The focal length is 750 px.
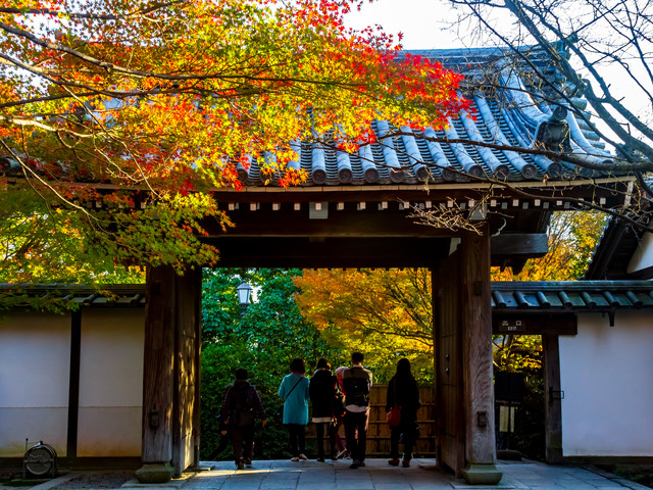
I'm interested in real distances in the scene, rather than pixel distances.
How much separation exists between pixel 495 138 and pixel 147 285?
18.1 feet

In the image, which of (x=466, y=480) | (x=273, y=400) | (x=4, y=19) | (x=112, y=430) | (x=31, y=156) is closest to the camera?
(x=4, y=19)

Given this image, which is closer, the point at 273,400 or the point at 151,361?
the point at 151,361

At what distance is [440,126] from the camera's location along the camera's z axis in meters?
7.30

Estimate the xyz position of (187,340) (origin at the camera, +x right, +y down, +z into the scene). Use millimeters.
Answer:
(-2112, 1447, 11438)

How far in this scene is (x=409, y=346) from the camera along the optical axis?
619 inches

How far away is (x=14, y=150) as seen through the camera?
825 centimetres

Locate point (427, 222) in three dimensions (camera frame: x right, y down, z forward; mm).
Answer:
(1277, -292, 9578)

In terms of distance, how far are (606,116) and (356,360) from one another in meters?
5.94

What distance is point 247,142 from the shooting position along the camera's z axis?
7516mm

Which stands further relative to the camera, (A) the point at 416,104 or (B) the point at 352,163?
(B) the point at 352,163

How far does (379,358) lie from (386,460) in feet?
12.9

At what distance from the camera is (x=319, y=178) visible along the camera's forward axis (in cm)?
909

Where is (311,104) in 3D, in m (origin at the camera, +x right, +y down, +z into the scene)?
(-0.14, -1.29, 6.93)

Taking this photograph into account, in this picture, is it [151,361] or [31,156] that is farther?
[151,361]

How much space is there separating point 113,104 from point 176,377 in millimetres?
4582

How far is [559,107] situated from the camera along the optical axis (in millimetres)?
9062

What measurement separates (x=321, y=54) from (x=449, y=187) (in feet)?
10.7

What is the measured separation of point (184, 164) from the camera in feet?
25.8

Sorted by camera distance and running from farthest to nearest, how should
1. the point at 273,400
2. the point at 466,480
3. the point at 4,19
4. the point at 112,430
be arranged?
the point at 273,400
the point at 112,430
the point at 466,480
the point at 4,19

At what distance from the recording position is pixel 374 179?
905cm

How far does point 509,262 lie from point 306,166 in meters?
4.31

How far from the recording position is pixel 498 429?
14422 mm
